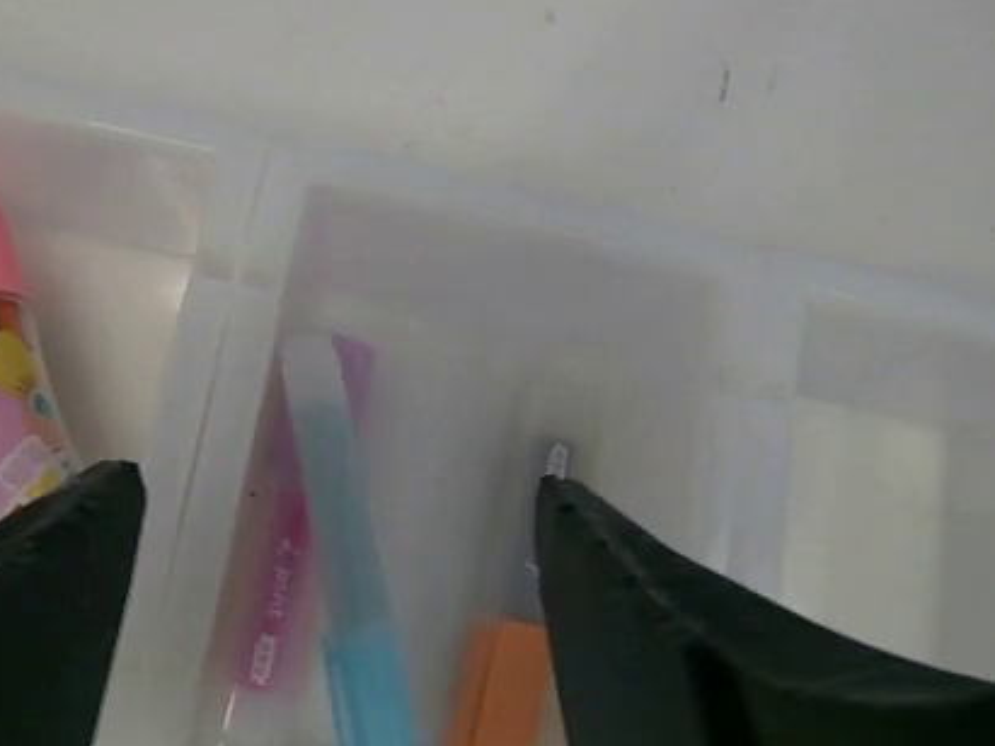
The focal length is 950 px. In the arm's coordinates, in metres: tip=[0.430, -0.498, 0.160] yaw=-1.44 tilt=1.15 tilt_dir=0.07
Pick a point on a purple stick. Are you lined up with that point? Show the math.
Purple stick: at (267, 611)
Spot straight below the gripper: (291, 559)
Offset right in the picture ≈ -0.006 m
Offset up in the picture ≈ -0.014 m
Picture right, in the arm's axes = (cos(yaw), sin(yaw)) = (cos(-1.44), sin(-1.44)) = (0.130, -0.991)
Picture up, in the arm's axes = (-sin(yaw), cos(yaw)) = (0.991, 0.130)
Move = offset right × picture right + offset up × picture up = -0.006 × (0.130, -0.991) + (-0.014) × (0.991, 0.130) = (-0.015, 0.004) m
Goal = tip + move = (0.430, -0.498) + (-0.015, 0.004) = (0.415, -0.494) m
Distance to move = √((-0.015)² + 0.004²) = 0.016 m
Lined up (within 0.02 m)? 0.016 < 0.02, so yes
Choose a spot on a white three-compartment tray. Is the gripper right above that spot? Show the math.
White three-compartment tray: at (231, 233)
Spot straight below the gripper: (291, 559)
Offset right in the picture ≈ -0.019 m
Offset up in the picture ≈ 0.065 m
Picture right, in the arm's axes = (cos(yaw), sin(yaw)) = (cos(-1.44), sin(-1.44)) = (0.130, -0.991)
Picture up, in the arm's axes = (-sin(yaw), cos(yaw)) = (0.991, 0.130)
Move = offset right × picture right + offset up × picture up = -0.019 × (0.130, -0.991) + 0.065 × (0.991, 0.130) = (0.062, 0.027) m
Goal = tip + move = (0.430, -0.498) + (0.062, 0.027) = (0.492, -0.471) m
Distance to move = √(0.062² + 0.027²) = 0.068 m
Lined up (within 0.02 m)? 0.068 ≥ 0.02, so no
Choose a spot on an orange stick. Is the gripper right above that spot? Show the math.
Orange stick: at (504, 701)
Spot straight below the gripper: (291, 559)
Offset right in the picture ≈ 0.059 m
Offset up in the picture ≈ -0.037 m
Picture right, in the arm's axes = (cos(yaw), sin(yaw)) = (cos(-1.44), sin(-1.44)) = (0.130, -0.991)
Picture up, in the arm's axes = (-sin(yaw), cos(yaw)) = (0.991, 0.130)
Move = offset right × picture right + offset up × picture up = 0.059 × (0.130, -0.991) + (-0.037) × (0.991, 0.130) = (-0.029, -0.063) m
Goal = tip + move = (0.430, -0.498) + (-0.029, -0.063) = (0.401, -0.561) m
Distance to move = √((-0.029)² + (-0.063)²) = 0.069 m
Lined up (within 0.02 m)? 0.069 ≥ 0.02, so no
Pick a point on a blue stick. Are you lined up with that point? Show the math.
Blue stick: at (352, 623)
Spot straight below the gripper: (291, 559)
Offset right in the picture ≈ 0.017 m
Offset up in the picture ≈ -0.016 m
Picture right, in the arm's axes = (cos(yaw), sin(yaw)) = (cos(-1.44), sin(-1.44)) = (0.130, -0.991)
Picture up, in the arm's axes = (-sin(yaw), cos(yaw)) = (0.991, 0.130)
Move = offset right × picture right + offset up × picture up = 0.017 × (0.130, -0.991) + (-0.016) × (0.991, 0.130) = (-0.014, -0.019) m
Goal = tip + move = (0.430, -0.498) + (-0.014, -0.019) = (0.416, -0.517) m
Distance to move = √((-0.014)² + (-0.019)²) = 0.024 m
Lined up (within 0.02 m)? 0.024 ≥ 0.02, so no
